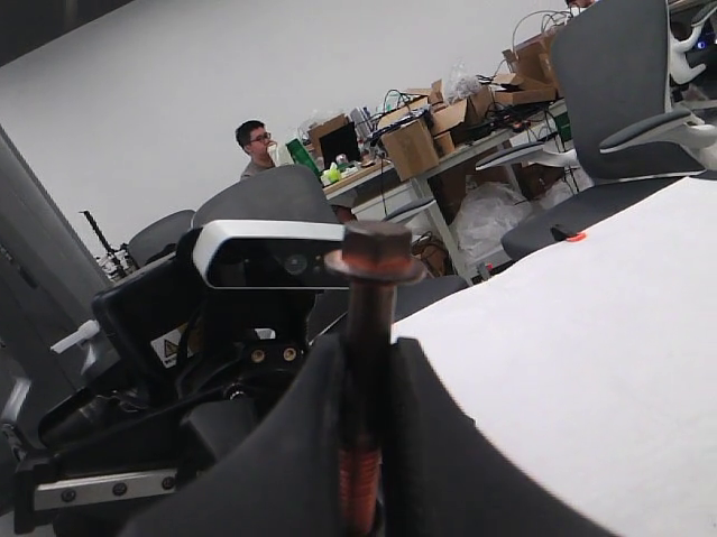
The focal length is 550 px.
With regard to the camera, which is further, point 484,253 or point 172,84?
point 172,84

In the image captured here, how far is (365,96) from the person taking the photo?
9.909 ft

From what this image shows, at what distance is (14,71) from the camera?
3.133m

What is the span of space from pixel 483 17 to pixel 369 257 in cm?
316.1

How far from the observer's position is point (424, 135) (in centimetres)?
197.1

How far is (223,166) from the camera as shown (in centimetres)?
315.7

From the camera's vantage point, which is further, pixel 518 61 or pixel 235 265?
pixel 518 61

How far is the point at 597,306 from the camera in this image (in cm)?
49.9

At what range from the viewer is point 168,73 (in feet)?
10.105

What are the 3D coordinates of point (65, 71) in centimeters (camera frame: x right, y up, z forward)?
(-166.3, 112.3, 311.3)

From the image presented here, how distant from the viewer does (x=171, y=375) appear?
0.222 metres

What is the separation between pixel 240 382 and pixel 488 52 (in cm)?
306.3

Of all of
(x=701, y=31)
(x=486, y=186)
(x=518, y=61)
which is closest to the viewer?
(x=518, y=61)

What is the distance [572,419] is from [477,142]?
1728mm

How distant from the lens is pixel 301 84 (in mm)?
3040

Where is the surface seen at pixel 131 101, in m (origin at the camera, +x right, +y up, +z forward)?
(-1.291, 0.953, 3.122)

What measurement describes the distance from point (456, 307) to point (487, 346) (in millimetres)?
117
